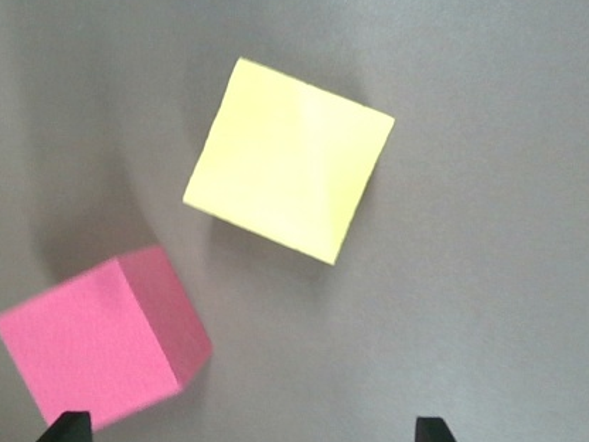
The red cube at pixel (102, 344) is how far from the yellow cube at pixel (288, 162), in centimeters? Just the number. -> 10.4
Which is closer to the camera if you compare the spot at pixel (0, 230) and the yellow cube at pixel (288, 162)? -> yellow cube at pixel (288, 162)
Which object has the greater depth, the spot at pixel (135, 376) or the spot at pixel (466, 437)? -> spot at pixel (466, 437)
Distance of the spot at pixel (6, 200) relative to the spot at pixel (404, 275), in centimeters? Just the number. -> 20.4
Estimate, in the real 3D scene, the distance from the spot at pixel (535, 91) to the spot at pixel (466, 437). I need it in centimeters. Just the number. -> 17.0
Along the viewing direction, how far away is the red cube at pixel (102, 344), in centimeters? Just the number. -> 21.7
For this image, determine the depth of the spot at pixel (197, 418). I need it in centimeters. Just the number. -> 27.8
